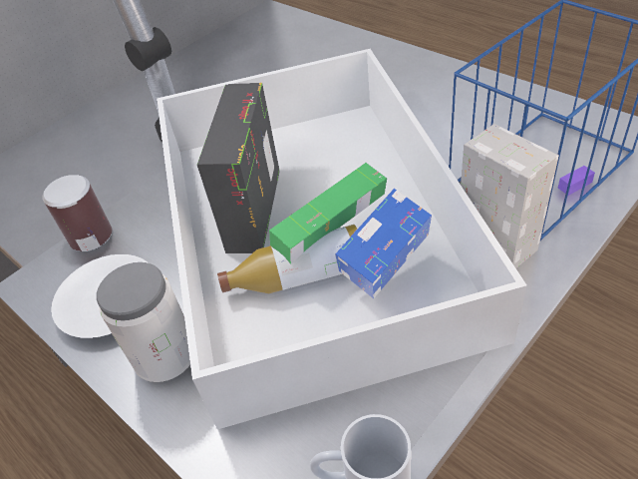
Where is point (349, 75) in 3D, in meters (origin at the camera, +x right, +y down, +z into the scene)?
(0.057, -0.309, 1.147)

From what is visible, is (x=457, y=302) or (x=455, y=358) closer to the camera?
(x=457, y=302)

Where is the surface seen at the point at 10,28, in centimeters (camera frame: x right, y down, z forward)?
(-58.1, -39.7, 114.7)

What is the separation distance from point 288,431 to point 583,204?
22.91 inches

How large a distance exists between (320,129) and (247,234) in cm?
33.4

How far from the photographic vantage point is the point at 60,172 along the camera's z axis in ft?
3.84

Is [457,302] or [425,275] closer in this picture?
[457,302]

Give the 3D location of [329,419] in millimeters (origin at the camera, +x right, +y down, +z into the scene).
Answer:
(13, 223, 755)

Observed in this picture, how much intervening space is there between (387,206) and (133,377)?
416 mm

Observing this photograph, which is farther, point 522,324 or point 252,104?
point 252,104

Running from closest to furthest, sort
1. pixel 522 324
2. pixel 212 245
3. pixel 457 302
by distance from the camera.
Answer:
pixel 457 302 → pixel 522 324 → pixel 212 245

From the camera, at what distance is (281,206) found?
103.1 centimetres

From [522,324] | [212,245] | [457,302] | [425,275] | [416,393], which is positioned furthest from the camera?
[212,245]

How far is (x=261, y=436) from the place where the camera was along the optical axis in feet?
2.46

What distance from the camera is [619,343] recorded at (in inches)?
58.60

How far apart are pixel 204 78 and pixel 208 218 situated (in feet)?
1.51

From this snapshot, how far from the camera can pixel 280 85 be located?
3.690 ft

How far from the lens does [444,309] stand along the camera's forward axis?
0.71m

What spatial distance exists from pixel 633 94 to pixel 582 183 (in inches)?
56.93

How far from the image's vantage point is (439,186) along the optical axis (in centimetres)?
91.1

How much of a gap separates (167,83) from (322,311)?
54.4 centimetres

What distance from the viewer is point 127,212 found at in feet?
3.51

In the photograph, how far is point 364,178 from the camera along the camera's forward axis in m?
0.91
